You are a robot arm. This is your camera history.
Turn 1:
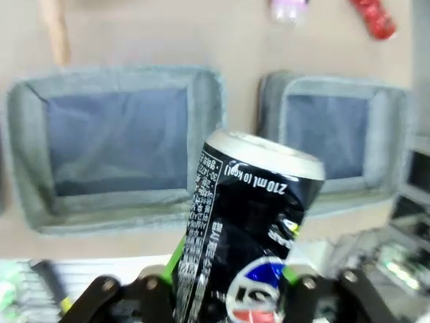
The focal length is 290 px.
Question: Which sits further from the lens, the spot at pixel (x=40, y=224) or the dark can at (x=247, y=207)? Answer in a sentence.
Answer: The spot at pixel (x=40, y=224) is the farther one.

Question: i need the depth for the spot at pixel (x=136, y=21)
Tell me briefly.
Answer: Maybe 37.8 cm.

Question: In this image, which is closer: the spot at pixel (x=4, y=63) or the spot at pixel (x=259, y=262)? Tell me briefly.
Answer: The spot at pixel (x=259, y=262), I think.

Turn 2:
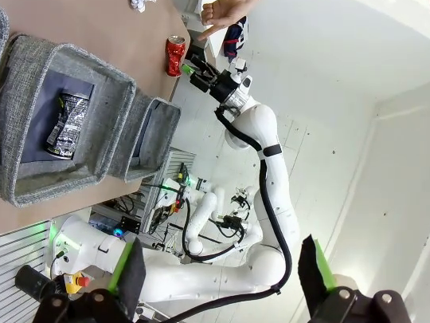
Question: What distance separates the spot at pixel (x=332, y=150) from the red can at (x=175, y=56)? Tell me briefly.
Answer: Straight line: 319.9 cm.

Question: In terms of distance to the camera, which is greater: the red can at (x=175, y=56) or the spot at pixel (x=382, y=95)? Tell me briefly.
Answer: the spot at pixel (x=382, y=95)

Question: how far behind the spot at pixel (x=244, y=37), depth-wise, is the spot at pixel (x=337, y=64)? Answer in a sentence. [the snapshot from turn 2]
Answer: It's 44.6 cm farther away.

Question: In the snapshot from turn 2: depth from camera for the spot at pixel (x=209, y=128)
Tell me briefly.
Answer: Looks like 373.7 cm.

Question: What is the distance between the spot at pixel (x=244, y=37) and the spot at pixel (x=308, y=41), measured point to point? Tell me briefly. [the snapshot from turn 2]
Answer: Roughly 69.7 cm in a straight line.

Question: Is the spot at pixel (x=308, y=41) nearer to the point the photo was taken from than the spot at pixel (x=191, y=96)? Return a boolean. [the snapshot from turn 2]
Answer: True

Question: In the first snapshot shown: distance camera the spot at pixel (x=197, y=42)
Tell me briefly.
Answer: Around 40.9 cm.

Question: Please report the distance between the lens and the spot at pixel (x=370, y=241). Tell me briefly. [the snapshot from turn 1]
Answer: Looks like 186.4 cm.

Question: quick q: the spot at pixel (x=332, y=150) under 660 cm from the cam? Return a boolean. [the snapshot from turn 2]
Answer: True

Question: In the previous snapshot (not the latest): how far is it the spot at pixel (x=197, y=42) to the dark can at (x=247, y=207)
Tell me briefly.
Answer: About 36.7 cm, straight-line.

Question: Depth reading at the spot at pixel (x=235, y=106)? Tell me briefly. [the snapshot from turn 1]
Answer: About 45.0 cm from the camera.

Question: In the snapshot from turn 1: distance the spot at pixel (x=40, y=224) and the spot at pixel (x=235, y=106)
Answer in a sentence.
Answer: They're about 34.5 cm apart.

